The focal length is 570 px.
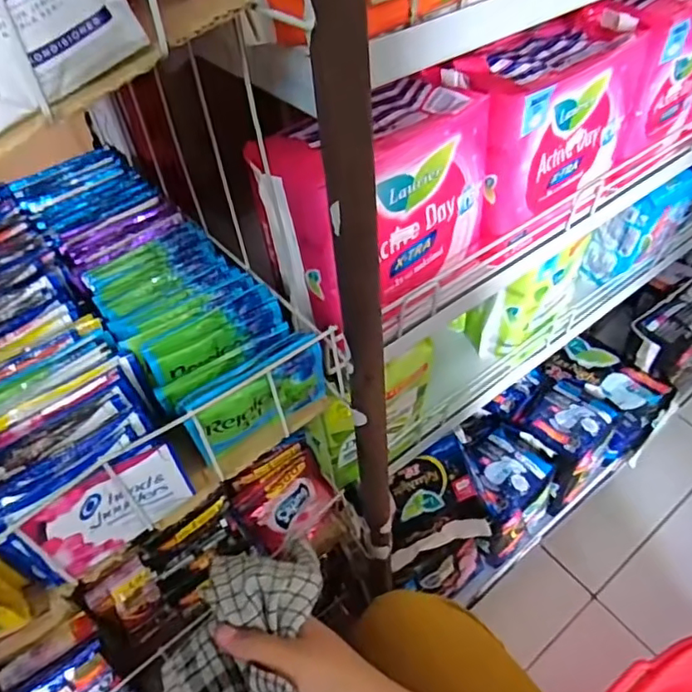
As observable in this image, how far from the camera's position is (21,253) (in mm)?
468

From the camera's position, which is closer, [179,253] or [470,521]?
[179,253]

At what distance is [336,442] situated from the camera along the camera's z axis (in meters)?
0.542

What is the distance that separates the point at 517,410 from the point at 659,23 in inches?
19.02

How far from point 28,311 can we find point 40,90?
0.260 metres

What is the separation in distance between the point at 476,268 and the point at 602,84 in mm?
189

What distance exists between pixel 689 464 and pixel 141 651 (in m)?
1.021

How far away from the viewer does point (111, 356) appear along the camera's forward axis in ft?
1.271

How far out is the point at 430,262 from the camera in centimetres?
48.3

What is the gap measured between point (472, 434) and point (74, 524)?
537 mm

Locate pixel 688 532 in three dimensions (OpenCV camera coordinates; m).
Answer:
(0.642, 0.350, 1.068)

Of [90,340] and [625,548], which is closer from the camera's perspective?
[90,340]

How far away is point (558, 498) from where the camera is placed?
79.8 centimetres

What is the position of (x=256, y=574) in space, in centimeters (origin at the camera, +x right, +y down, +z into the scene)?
(-6.3, 16.2, 41.5)

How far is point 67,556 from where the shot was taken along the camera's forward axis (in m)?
0.336

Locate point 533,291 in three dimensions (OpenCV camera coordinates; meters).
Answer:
(0.209, -0.061, 0.628)

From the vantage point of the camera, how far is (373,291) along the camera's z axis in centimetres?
33.7

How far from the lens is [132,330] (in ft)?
1.316

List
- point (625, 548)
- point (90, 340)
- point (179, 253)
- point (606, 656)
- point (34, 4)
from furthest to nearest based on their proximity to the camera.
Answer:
point (625, 548), point (606, 656), point (179, 253), point (90, 340), point (34, 4)

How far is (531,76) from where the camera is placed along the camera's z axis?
0.447 m

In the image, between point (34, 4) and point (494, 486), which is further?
point (494, 486)

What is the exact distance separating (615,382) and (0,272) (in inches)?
32.04

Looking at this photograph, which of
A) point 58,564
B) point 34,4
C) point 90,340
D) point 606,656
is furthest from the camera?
point 606,656
